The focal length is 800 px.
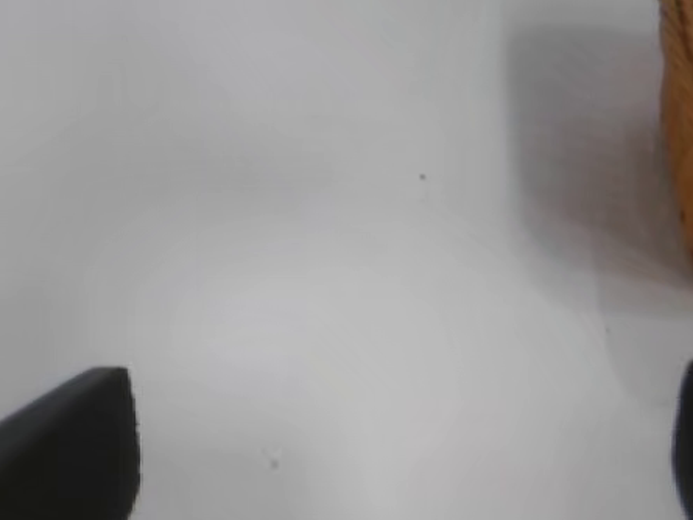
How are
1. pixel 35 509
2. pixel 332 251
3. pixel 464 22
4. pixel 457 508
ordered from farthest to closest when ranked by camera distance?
pixel 464 22
pixel 332 251
pixel 457 508
pixel 35 509

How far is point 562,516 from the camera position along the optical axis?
354 millimetres

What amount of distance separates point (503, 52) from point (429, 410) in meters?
0.237

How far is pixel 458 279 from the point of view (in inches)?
16.22

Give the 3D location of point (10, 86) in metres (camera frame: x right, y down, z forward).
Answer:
(-0.184, -0.096, 0.463)

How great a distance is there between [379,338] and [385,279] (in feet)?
0.109

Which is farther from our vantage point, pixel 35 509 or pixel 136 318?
pixel 136 318

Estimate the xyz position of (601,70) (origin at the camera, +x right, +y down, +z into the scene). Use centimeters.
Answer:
(15.8, -11.7, 48.7)

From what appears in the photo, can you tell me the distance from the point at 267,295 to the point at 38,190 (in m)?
0.132

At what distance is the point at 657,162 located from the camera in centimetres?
45.4

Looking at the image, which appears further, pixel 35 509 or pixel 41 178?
pixel 41 178

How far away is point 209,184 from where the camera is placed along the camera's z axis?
43.6 centimetres

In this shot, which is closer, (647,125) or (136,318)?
(136,318)

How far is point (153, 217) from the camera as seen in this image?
1.393 ft

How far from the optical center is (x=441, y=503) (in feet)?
1.166

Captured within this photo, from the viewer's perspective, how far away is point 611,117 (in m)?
0.469

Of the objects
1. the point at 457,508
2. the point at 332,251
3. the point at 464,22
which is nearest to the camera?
the point at 457,508

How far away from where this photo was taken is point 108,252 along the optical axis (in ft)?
1.357

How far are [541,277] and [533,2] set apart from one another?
0.666 feet

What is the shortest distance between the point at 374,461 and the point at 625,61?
0.297 meters

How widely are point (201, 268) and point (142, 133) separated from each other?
0.301 ft

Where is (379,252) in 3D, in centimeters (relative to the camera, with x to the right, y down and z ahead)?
(1.7, -0.4, 41.9)

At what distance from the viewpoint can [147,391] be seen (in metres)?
0.378
